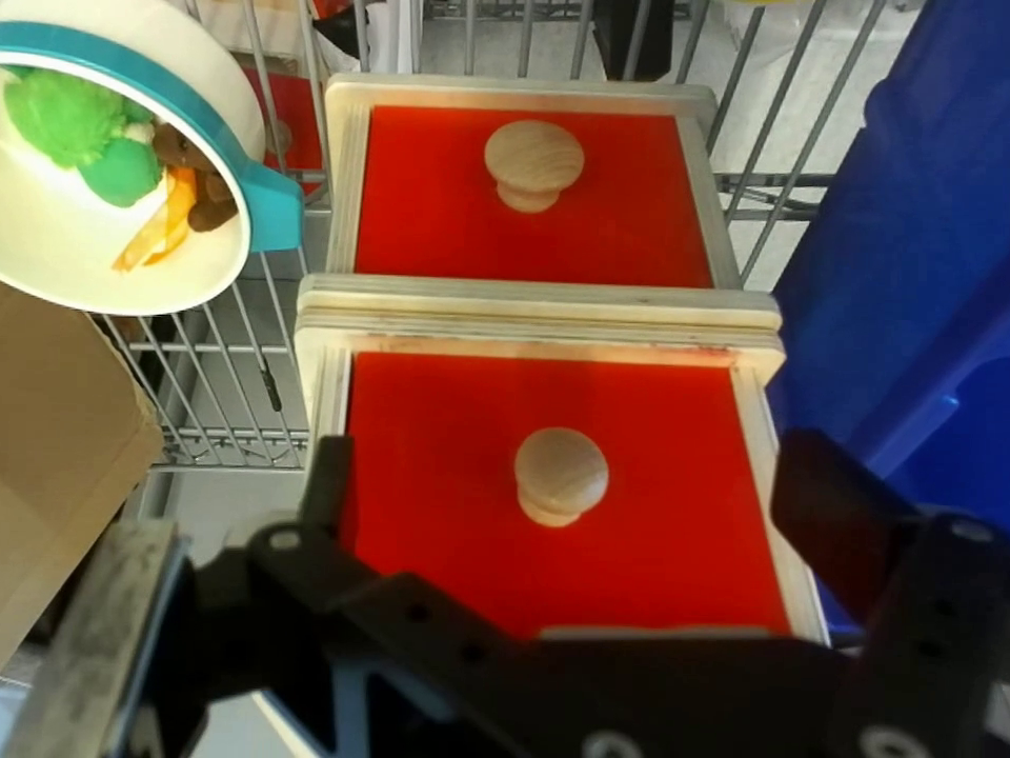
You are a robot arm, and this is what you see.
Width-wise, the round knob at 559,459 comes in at 2.3 centimetres.
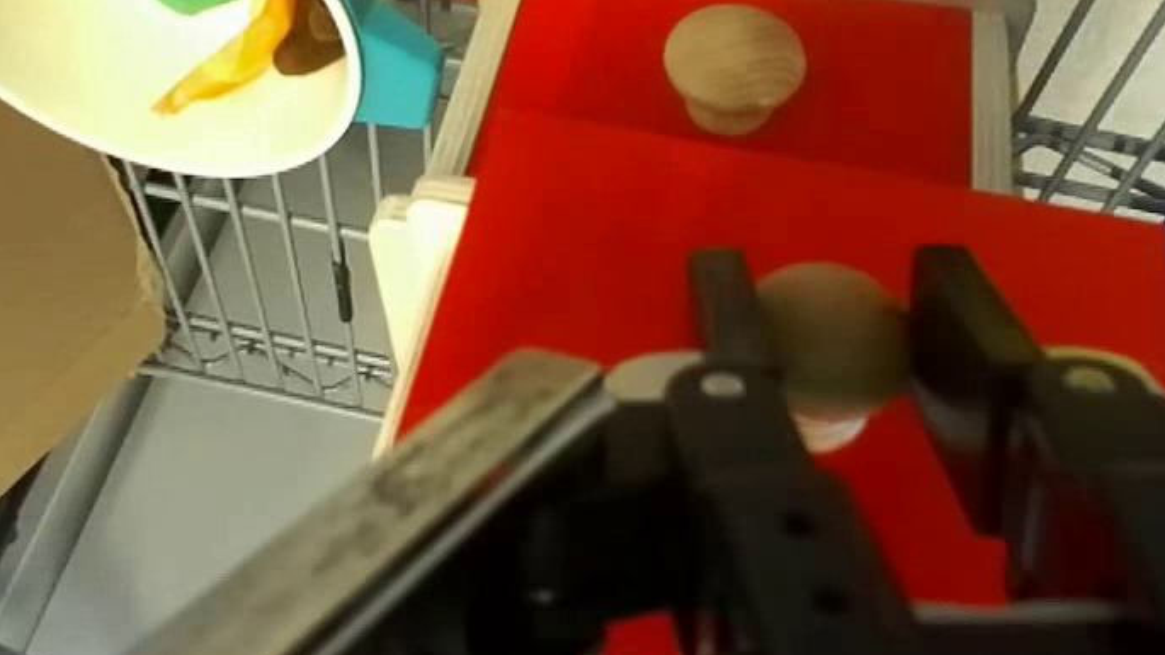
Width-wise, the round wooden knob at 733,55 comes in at 3.1 centimetres.
